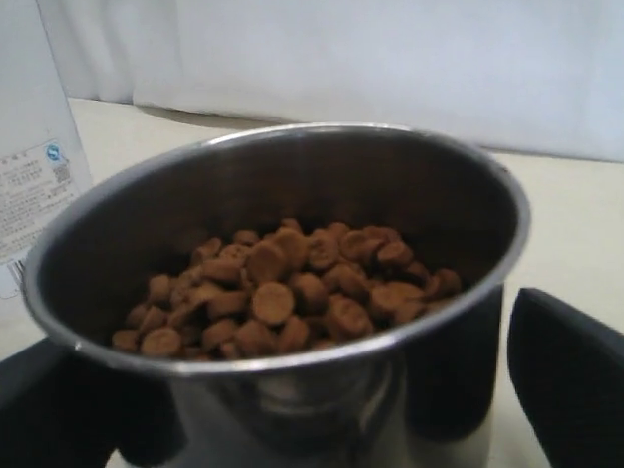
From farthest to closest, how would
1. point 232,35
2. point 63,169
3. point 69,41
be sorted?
point 69,41 > point 232,35 > point 63,169

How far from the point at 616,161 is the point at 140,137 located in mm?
349

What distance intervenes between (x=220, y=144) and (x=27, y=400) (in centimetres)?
6.7

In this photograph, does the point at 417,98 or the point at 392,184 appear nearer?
the point at 392,184

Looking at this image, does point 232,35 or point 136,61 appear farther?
point 136,61

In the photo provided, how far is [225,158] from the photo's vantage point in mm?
120

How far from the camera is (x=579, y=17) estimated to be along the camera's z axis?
0.853 ft

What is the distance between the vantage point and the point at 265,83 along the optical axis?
38.6 cm

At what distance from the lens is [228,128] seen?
418mm

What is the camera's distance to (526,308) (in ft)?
0.365

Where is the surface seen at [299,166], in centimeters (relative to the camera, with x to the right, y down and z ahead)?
(-0.3, -1.7, 12.5)

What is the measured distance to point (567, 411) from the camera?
0.097 metres

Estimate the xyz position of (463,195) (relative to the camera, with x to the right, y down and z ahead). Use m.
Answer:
(0.032, -0.008, 0.105)

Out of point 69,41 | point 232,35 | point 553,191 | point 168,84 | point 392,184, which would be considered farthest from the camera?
point 69,41

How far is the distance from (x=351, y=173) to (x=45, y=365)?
0.077m

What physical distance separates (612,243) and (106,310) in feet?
0.675

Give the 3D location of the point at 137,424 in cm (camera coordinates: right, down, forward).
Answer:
(-2.6, 2.8, 7.5)

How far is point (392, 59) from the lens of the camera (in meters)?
0.324

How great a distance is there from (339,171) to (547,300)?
57 millimetres

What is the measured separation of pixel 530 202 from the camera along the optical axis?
0.831 ft

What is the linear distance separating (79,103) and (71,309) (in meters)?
0.531

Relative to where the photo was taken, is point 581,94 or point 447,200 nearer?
point 447,200

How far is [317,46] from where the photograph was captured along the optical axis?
0.348m
